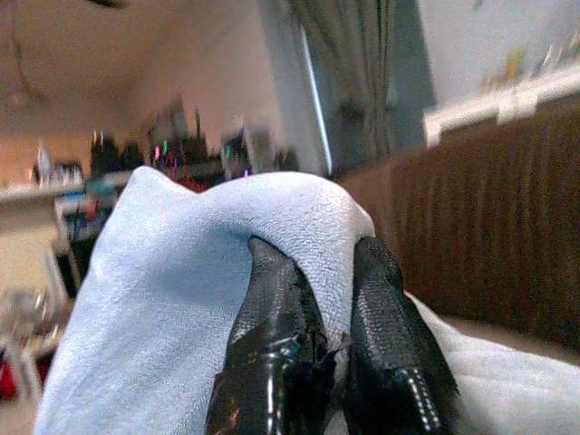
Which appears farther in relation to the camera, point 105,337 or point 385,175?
point 385,175

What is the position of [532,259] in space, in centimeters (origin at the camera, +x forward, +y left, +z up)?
(52.9, -35.0, -6.7)

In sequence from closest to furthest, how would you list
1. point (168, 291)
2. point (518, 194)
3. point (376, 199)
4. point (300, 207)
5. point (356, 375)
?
point (356, 375)
point (300, 207)
point (168, 291)
point (518, 194)
point (376, 199)

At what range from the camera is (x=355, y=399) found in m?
0.061

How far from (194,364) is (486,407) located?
0.247 feet

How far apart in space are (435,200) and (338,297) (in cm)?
68.6

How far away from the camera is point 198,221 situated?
105mm

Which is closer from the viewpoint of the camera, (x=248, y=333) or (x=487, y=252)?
(x=248, y=333)

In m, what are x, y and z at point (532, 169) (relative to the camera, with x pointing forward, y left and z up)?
(0.556, -0.368, 0.068)

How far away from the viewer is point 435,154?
0.748 meters

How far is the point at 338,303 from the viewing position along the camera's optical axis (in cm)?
6.6

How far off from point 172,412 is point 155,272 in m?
0.041

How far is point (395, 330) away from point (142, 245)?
0.295ft

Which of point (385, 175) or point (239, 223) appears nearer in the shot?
point (239, 223)

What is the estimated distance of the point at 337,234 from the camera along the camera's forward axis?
77mm

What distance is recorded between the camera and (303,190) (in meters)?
0.085

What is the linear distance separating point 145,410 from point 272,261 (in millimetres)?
70

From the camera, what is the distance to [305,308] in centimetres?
6.3

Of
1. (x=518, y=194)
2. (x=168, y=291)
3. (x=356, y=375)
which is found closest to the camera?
(x=356, y=375)

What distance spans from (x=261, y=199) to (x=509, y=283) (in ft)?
1.945

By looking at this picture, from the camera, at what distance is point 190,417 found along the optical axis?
0.100 metres

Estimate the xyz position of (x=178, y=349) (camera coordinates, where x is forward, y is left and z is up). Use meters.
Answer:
(0.110, 0.034, -0.041)

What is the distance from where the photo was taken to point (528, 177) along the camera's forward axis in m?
0.558
